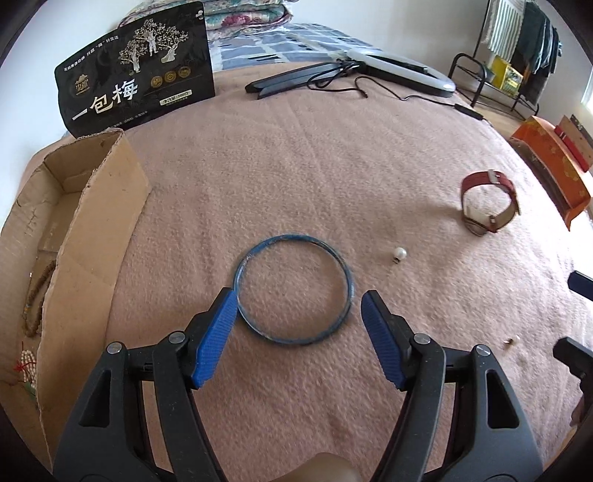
[request] How far away does the spot at x=244, y=360 sit from the point where this was shot?
[reply] 10.7 cm
[request] Distance of the spot at x=455, y=361 from camera < 4 cm? Return a boolean.
[reply] false
[request] How far is the spot at x=225, y=326 from where the picture was taken?
[reply] 9.7 cm
[request] Pick the nearer of the spot at x=164, y=85 and the spot at x=259, y=185.
[reply] the spot at x=259, y=185
[request] From the camera's viewpoint, is the spot at x=162, y=274 closer in than the spot at x=331, y=152? Return a boolean.
[reply] true
